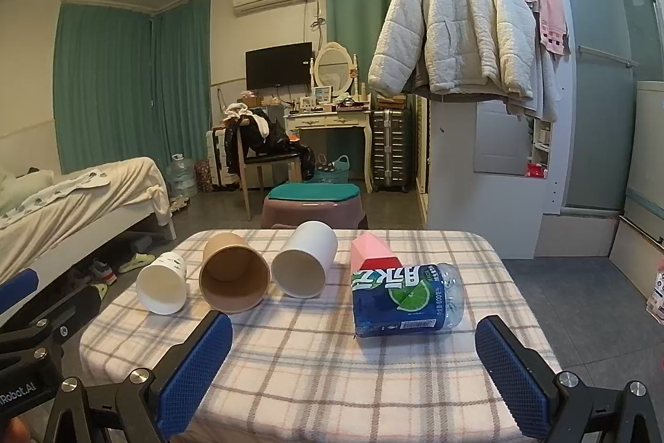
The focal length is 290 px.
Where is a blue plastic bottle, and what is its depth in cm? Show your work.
Location: (405, 301)
Opposite edges: (352, 303), (463, 295)
Size in pixels = sqrt((463 - 352)^2 + (303 - 295)^2) = 111 px
Real size ≈ 10.6 cm
Depth = focal length * real size / size in pixels = 290 * 10.6 / 111 = 27.7 cm
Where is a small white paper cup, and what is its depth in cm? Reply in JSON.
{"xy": [162, 283], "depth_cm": 30.9}
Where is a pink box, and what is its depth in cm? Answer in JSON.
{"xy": [372, 251], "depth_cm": 34.2}
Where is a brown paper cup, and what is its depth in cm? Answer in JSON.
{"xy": [233, 273], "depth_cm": 38.9}
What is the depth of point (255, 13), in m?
2.360
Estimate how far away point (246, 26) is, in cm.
243.5
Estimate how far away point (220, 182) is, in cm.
278.9
